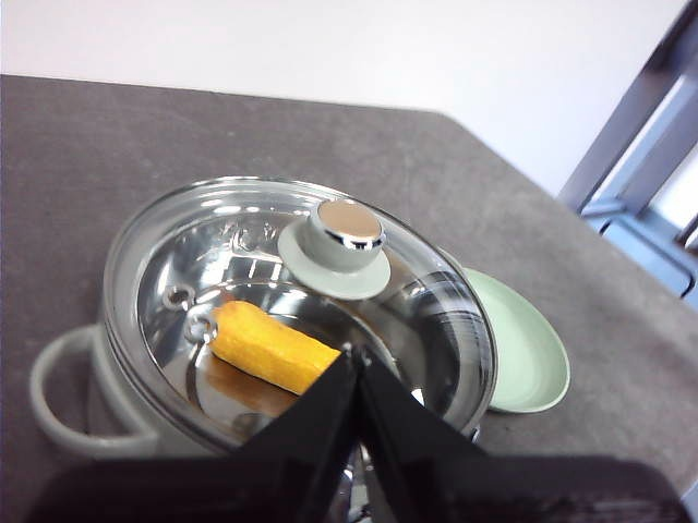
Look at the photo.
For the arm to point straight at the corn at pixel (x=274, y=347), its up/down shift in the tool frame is 3.4 inches down.
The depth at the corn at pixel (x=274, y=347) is 12.2 inches.
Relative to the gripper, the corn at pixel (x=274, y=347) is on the left.
